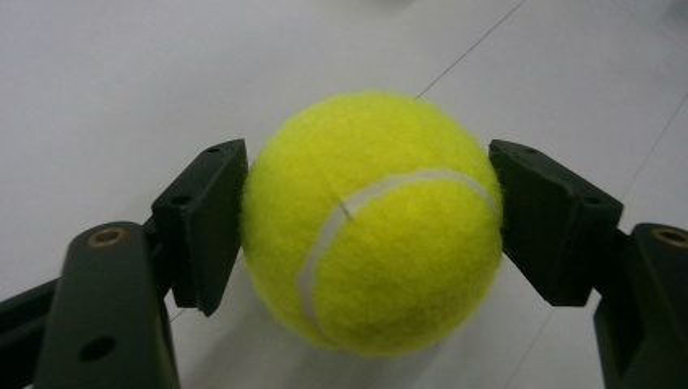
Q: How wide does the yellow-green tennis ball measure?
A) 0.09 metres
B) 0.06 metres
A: B) 0.06 metres
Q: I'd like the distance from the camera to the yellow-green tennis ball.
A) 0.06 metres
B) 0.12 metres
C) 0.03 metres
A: A) 0.06 metres
